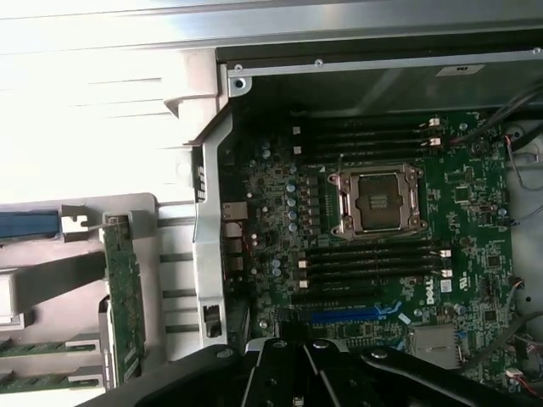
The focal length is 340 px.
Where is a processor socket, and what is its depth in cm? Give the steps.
Position in the image: (377, 197)
Endpoints: (339, 205), (417, 198)
Span in pixels = sqrt((417 - 339)^2 + (205 - 198)^2) = 78 px
Physical span: about 8.4 cm
Depth = focal length * physical span / span in pixels = 340 * 8.4 / 78 = 36.6 cm
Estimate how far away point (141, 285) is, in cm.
35.1
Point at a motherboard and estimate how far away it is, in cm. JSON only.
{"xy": [366, 233], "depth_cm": 35.2}
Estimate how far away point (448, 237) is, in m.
0.35
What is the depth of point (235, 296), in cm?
33.7
